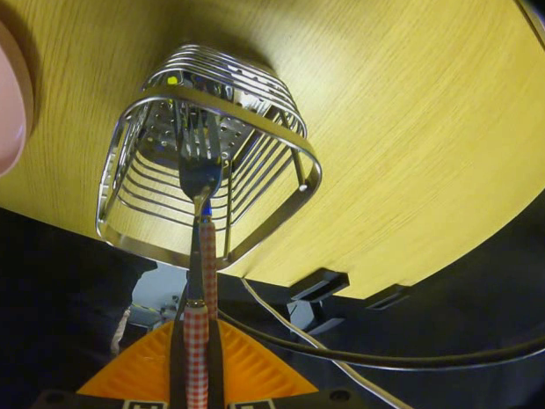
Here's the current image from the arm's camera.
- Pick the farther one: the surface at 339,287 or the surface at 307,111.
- The surface at 339,287.
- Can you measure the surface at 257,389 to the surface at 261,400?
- 0.014 metres.
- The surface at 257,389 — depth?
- 0.079 metres.
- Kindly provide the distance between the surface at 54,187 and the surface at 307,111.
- 0.254 metres.
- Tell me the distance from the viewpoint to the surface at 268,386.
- 0.081 metres.
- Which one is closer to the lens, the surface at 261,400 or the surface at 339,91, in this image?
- The surface at 261,400.
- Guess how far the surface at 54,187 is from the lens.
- 0.232 metres.
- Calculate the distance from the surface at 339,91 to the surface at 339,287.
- 0.302 metres.
